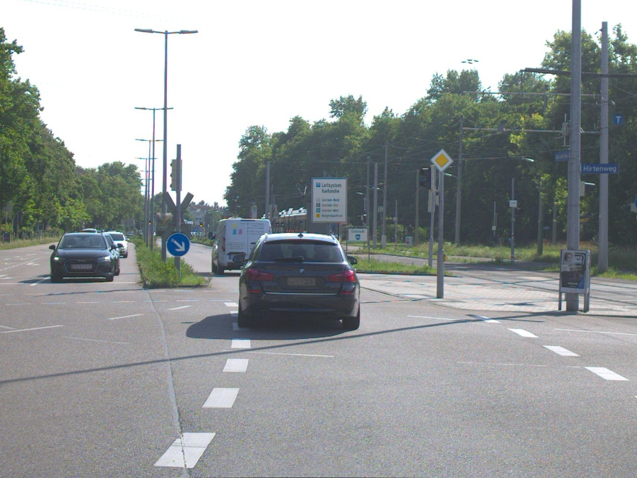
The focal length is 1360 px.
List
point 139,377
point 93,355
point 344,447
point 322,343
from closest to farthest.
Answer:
point 344,447, point 139,377, point 93,355, point 322,343

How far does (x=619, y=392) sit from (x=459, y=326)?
8.86 m

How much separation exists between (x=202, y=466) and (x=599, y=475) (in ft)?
8.58

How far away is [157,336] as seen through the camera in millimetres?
19578

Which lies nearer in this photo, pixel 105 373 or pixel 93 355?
pixel 105 373

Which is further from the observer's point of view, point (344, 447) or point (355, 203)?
point (355, 203)

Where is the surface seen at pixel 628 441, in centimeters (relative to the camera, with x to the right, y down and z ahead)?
(236, 154, 1043)

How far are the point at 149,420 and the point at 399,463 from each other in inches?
104

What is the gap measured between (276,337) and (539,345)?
12.4ft

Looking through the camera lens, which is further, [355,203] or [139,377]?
[355,203]

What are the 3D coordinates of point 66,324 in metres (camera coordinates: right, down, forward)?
(-4.03, 1.35, 21.76)

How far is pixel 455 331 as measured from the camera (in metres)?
21.5

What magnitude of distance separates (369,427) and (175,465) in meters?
2.43

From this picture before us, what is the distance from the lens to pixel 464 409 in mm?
12224

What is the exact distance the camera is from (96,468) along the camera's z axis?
346 inches

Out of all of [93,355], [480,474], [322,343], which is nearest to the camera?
[480,474]

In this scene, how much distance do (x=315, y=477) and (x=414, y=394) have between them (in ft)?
15.3

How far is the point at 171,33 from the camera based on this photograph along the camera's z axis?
4972cm

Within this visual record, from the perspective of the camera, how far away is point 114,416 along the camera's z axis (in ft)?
37.1

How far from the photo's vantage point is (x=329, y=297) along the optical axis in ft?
64.2

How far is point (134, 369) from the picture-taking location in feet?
49.8

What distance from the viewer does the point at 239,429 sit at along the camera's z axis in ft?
35.2

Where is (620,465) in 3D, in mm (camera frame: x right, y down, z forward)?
(2085, 1557, 9458)
